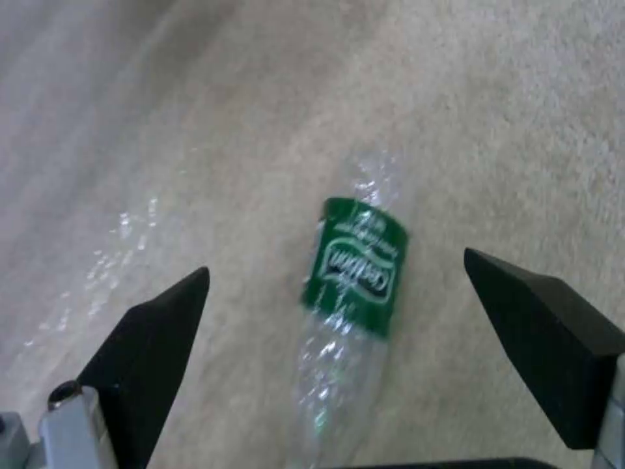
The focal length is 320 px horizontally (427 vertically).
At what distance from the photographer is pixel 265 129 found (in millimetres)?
301

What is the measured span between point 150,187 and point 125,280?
0.071 metres

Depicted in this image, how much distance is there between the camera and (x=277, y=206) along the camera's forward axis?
0.904ft

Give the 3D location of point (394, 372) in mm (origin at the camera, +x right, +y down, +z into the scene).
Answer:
(56, 73, 220)

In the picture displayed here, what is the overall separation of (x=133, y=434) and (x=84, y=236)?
0.997ft

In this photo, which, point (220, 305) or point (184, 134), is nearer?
point (220, 305)

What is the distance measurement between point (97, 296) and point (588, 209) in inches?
15.72

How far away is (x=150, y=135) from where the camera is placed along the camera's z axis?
33.4 cm

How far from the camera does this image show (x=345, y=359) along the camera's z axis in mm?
186

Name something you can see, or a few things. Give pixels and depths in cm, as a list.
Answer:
- bottle (348, 287): 18.4 cm

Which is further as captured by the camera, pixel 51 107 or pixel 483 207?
pixel 51 107

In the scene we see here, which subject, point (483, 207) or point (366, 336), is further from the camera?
point (483, 207)

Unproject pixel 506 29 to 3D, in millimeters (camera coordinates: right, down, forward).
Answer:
(166, -129, 272)

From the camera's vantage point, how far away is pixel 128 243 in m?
0.302

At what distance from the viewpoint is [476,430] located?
0.655ft

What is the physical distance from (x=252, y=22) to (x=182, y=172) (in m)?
0.144

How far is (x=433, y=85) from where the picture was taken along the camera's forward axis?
0.274m

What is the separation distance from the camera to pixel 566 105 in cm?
24.3
